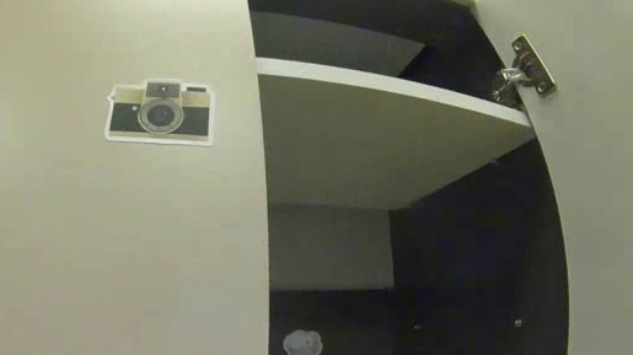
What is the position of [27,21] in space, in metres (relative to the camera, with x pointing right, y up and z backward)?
(-0.156, 0.118, -0.173)

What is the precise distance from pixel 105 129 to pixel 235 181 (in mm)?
66

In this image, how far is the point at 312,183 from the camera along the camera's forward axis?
42.9 cm

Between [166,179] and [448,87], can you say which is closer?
[166,179]

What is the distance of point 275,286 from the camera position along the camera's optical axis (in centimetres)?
47.1

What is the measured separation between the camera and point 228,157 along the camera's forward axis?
17.4 centimetres

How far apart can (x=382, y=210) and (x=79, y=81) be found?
46.7 cm

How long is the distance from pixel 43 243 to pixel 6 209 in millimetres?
26

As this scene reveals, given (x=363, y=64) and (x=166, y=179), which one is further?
(x=363, y=64)

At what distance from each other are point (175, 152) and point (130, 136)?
0.073 feet

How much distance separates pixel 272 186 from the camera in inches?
16.71

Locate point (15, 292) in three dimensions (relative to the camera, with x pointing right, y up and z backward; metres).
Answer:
(-0.116, -0.050, -0.114)

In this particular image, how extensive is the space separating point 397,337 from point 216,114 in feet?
1.49

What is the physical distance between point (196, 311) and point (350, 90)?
17.6 centimetres

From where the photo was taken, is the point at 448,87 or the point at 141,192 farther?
the point at 448,87

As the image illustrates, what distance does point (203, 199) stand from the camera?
16.1cm

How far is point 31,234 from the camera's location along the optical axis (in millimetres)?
127

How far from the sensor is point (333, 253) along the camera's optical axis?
1.691ft

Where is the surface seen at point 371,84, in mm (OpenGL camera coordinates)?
(38, 67, -247)

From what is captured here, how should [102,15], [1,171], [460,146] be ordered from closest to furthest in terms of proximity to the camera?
[1,171]
[102,15]
[460,146]

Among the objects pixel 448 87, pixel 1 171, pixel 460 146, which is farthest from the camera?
pixel 448 87

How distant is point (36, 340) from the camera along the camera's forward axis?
0.11m

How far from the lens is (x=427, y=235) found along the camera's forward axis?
48.2cm
